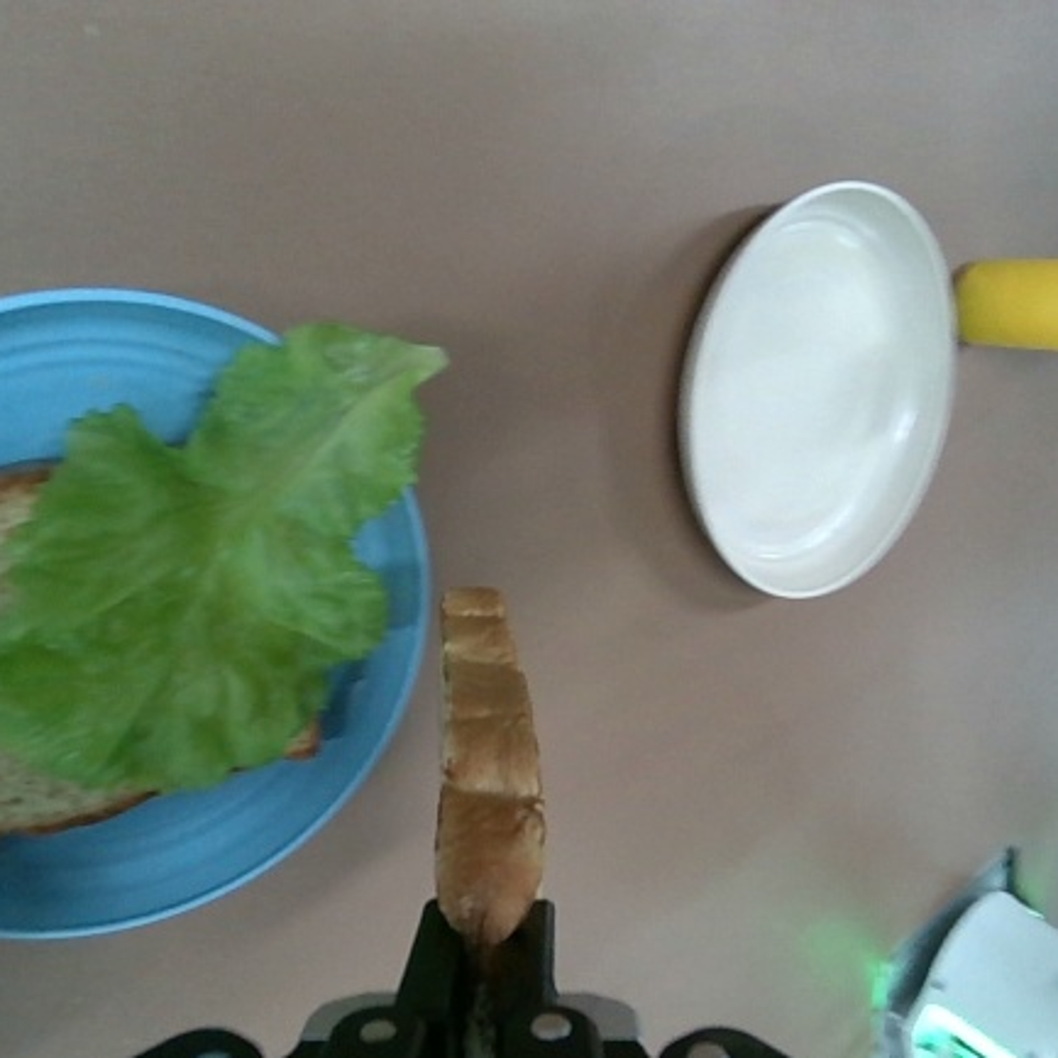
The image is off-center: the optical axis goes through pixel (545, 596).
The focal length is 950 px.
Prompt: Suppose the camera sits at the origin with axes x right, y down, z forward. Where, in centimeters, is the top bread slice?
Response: (-0.9, 2.8, 15.2)

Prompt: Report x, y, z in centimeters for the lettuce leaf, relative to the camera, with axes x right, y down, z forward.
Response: (-10.6, -0.7, 28.5)

